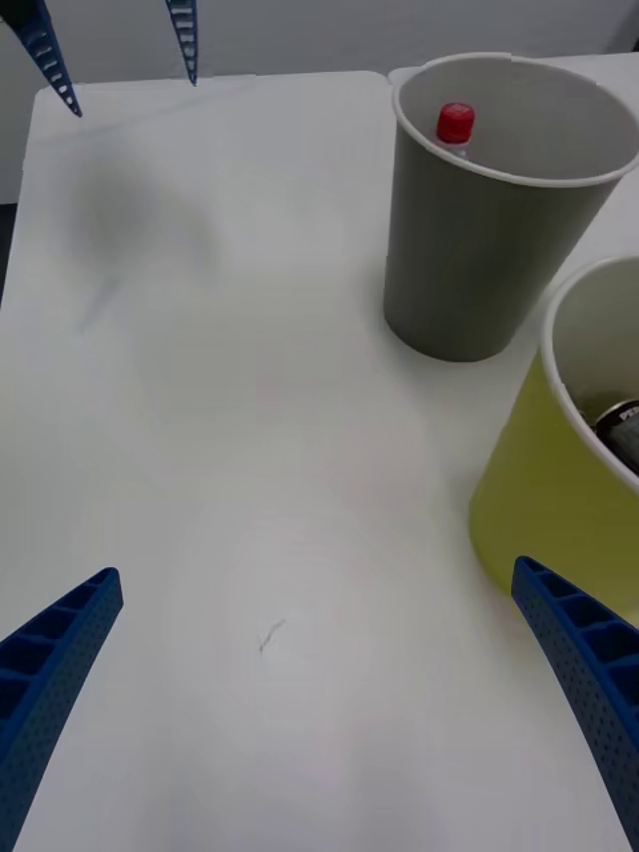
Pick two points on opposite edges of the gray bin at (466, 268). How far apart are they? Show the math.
True size ≈ 26.6 cm
Edges: (506, 344), (517, 57)
Size in the image = sqrt((517 - 506)^2 + (344 - 57)^2) = 287 px
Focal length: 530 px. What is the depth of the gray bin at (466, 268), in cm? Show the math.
Depth = focal length * true size / size in the image = 530 * 26.6 / 287 = 49.1 cm
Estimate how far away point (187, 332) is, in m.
0.56
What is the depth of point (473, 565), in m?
0.45
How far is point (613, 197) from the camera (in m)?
0.74
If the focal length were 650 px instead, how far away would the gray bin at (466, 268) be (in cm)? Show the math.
Depth = focal length * true size / size in the image = 650 * 26.6 / 287 = 60.2 cm
